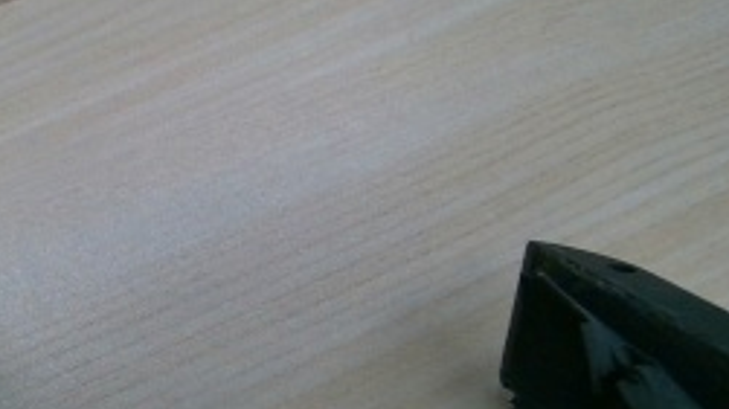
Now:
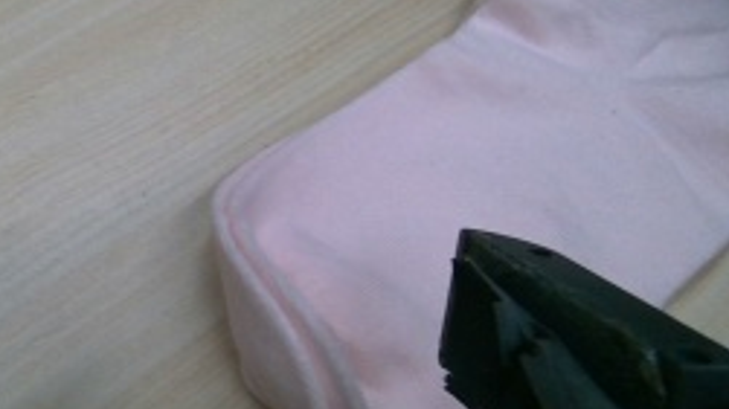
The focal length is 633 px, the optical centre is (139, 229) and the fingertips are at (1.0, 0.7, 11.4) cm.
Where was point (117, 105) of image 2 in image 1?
[682, 36]
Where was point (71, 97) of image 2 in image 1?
[620, 21]
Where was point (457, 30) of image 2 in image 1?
out of view
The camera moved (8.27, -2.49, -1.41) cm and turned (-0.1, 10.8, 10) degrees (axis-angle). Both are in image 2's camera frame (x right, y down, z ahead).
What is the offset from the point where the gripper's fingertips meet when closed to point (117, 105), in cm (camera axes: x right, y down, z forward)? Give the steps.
In image 1: (682, 36)
Lens distortion: small
With the camera's turn undone = (682, 36) rotated by (0.1, -10.8, -10) degrees = (468, -13)
Parallax in x = 468 - 117 = 351 px
Pixels from centre = 468 - 139 = 329 px
Depth = (focal length * move right - pixels from centre * move ahead) / parallax = (633 * 8.27 - 329 * (-1.41)) / 351 = (5234.91 - (-463.89)) / 351 = 5698.8 / 351 = 16.2 cm
Right of the camera = (x - centre x) * depth / focal length = (117 - 139) * 16.2 / 633 = -0.6 cm
Down from the camera = (y - centre y) * depth / focal length = (105 - 229) * 16.2 / 633 = -3.2 cm
From the fingertips = (right, down, depth) - fingertips = (-0.6, -3.2, 16.2) - (1.0, 0.7, 11.4) = (-1.6, -3.9, 4.8) cm
Would the fingertips close on that exact spot? no
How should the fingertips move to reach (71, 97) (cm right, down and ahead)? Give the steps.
In image 1: (620, 21)
Lens distortion: small
With the camera's turn undone = (620, 21) rotated by (0.1, -10.8, -10) degrees = (417, -20)
Parallax in x = 417 - 71 = 346 px
Pixels from centre = 417 - 139 = 278 px
Depth = (focal length * move right - pixels from centre * move ahead) / parallax = (633 * 8.27 - 278 * (-1.41)) / 346 = (5234.91 - (-391.98)) / 346 = 5626.89 / 346 = 16.3 cm
Right of the camera = (x - centre x) * depth / focal length = (71 - 139) * 16.3 / 633 = -1.8 cm
Down from the camera = (y - centre y) * depth / focal length = (97 - 229) * 16.3 / 633 = -3.4 cm
From the fingertips = (right, down, depth) - fingertips = (-1.8, -3.4, 16.3) - (1.0, 0.7, 11.4) = (-2.8, -4.1, 4.9) cm
Would the fingertips close on that exact spot? no
